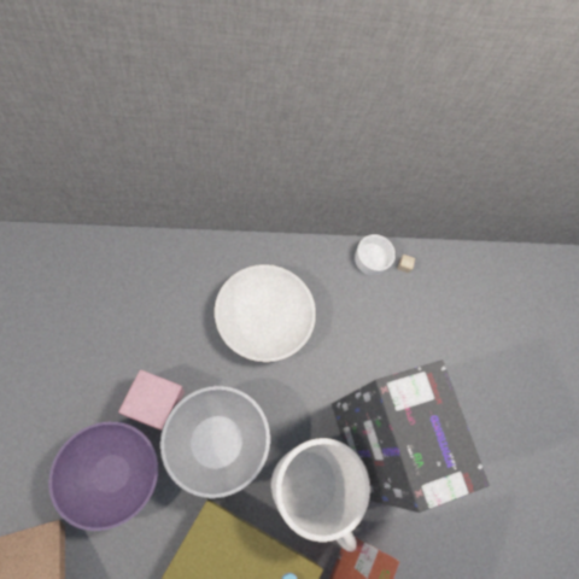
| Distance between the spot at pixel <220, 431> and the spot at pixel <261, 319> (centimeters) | 16 cm |
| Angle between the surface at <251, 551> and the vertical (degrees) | 90 degrees |
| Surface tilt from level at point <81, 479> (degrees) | 39 degrees |
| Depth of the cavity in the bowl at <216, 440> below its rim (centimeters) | 6 cm |
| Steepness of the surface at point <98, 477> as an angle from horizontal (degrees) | 2 degrees |
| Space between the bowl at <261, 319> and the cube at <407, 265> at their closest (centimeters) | 15 cm |
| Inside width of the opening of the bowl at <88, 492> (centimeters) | 11 cm |
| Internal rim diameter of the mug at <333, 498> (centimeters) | 9 cm |
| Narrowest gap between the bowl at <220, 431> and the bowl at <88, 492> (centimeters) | 1 cm |
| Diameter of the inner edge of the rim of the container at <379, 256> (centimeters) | 5 cm |
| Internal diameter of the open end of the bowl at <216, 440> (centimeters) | 12 cm |
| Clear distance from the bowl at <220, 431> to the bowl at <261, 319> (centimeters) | 5 cm |
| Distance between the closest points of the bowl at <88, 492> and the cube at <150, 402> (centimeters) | 1 cm |
